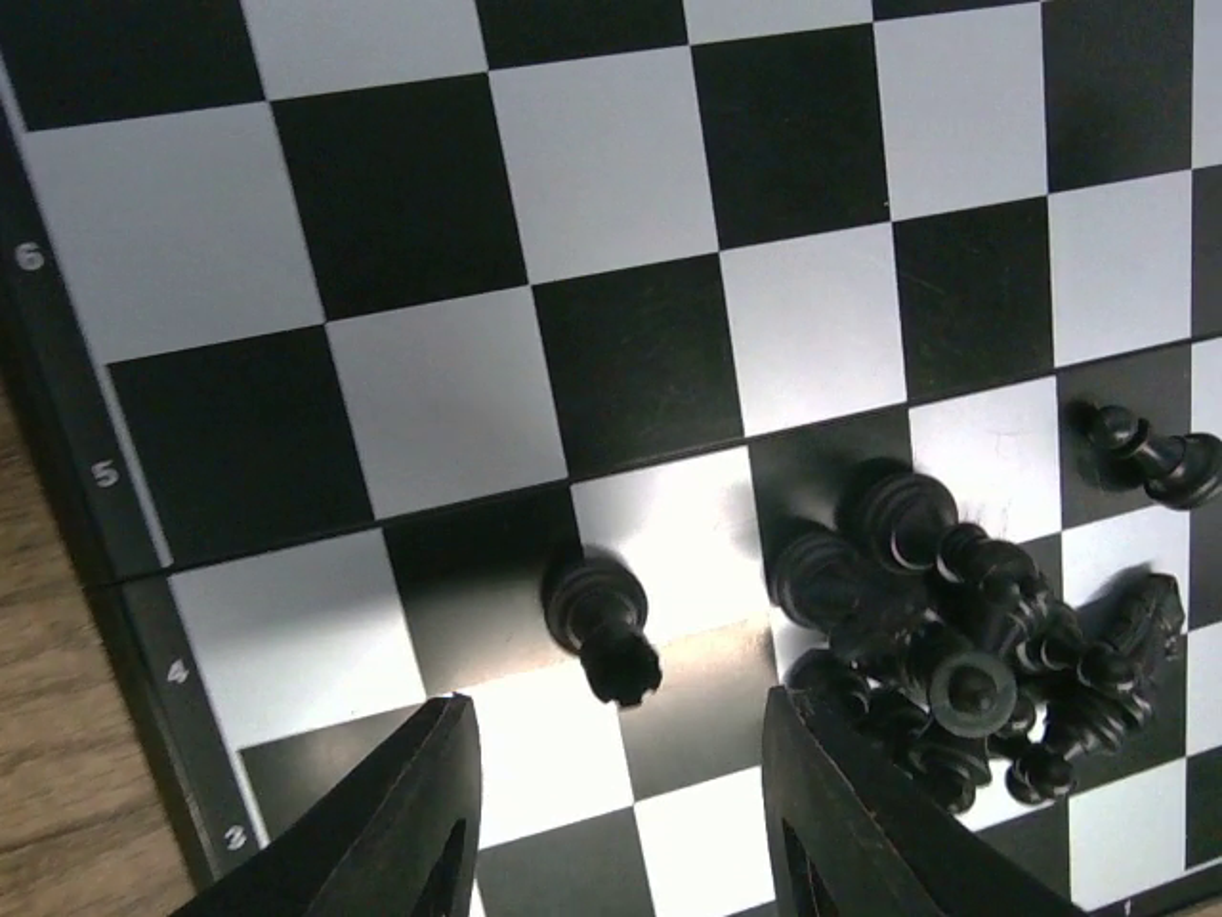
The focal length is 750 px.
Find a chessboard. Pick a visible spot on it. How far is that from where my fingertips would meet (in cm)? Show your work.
Where the fingertips would meet: at (623, 737), depth ≈ 9.5 cm
Chessboard: at (413, 300), depth ≈ 11.4 cm
Ahead = object depth - fingertip depth = 11.4 - 9.5 = 1.9 cm
Right of the fingertips ≈ -3.2 cm
Down from the fingertips ≈ -6.0 cm
Straight-line distance = √(ahead² + right² + down²) = √(1.9² + (-3.2)² + (-6.0)²) = 7.1 cm
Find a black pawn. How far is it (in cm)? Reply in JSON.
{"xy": [596, 606], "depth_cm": 12.0}
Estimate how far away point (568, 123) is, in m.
0.114
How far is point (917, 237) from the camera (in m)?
0.129
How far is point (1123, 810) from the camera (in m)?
0.168
